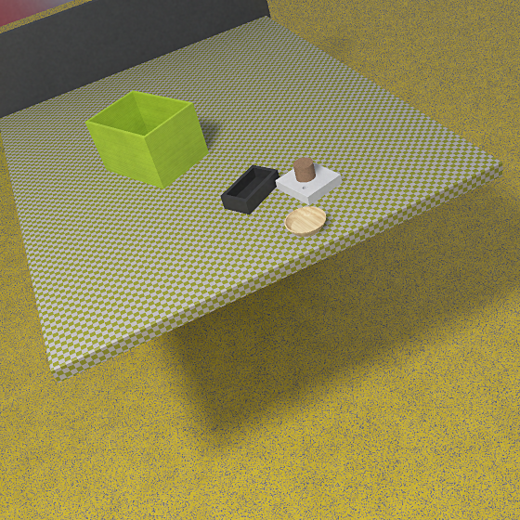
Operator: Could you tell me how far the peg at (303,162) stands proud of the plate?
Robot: 3 cm
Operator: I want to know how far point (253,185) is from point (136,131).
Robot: 34 cm
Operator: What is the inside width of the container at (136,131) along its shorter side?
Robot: 12 cm
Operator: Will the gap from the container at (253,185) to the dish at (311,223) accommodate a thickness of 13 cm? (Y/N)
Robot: N
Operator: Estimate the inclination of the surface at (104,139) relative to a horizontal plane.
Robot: 90 degrees
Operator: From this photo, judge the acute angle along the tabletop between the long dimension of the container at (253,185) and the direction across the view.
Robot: 55 degrees
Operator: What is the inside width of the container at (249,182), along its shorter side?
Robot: 4 cm
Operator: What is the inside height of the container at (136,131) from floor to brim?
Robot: 11 cm
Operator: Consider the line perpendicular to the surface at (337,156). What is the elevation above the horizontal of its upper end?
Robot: 90 degrees
